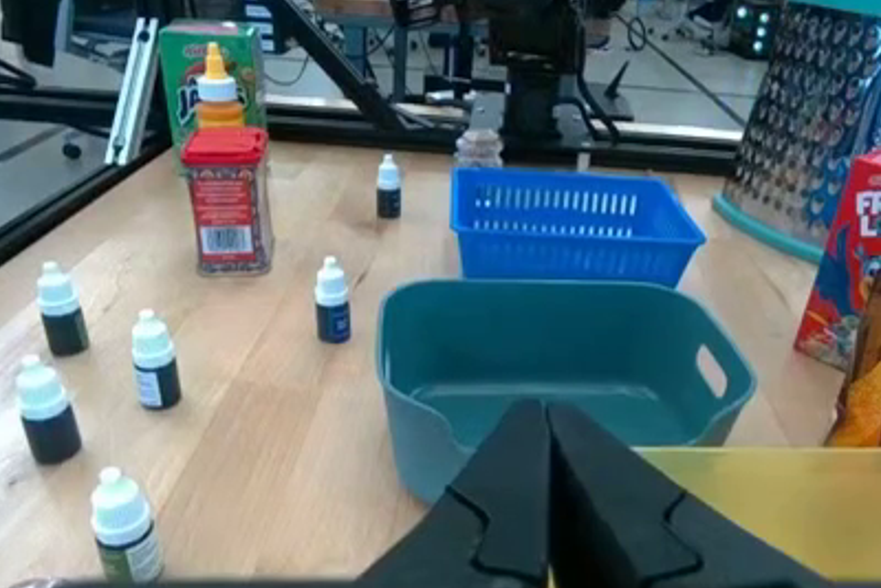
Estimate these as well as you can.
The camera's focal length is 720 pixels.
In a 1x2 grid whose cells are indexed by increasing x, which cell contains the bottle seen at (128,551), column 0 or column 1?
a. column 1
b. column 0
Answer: b
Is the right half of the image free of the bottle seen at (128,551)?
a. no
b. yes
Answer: b
